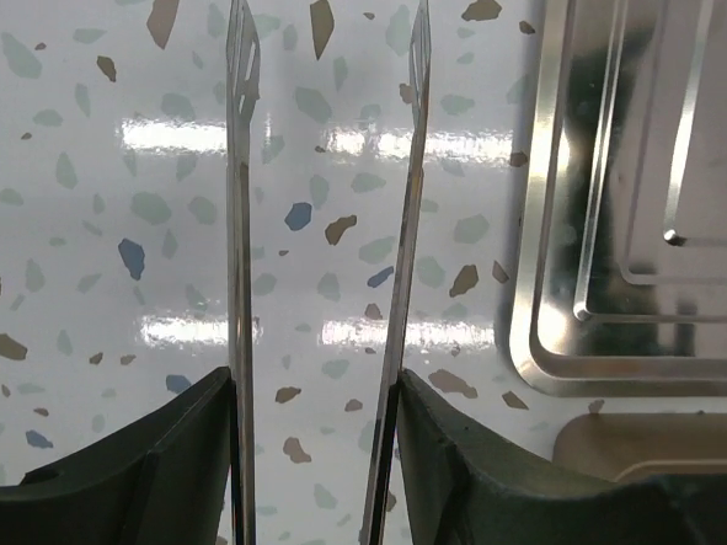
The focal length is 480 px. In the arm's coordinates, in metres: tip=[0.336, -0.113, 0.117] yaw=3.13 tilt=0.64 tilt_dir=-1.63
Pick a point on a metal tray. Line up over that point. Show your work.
Metal tray: pixel (621, 298)
Going straight down, the gripper lands at: (316, 302)
Gap right in the picture ≈ 0.172 m
Gap up in the picture ≈ 0.001 m
Picture right, in the arm's axes = (cos(yaw), sin(yaw)) = (cos(3.13), sin(3.13)) = (-1.000, 0.012)
Picture up, in the arm's axes = (-sin(yaw), cos(yaw)) = (-0.012, -1.000)
Move = gap right · picture right + gap up · picture up = 0.172 · (-1.000, 0.012) + 0.001 · (-0.012, -1.000) = (-0.172, 0.001) m
Goal = tip + move = (0.336, -0.113) + (-0.172, 0.001) = (0.164, -0.112) m
Distance to move = √((-0.172)² + 0.001²) = 0.172 m
Lined up before moving (within 0.02 m)? 0.172 ≥ 0.02, so no
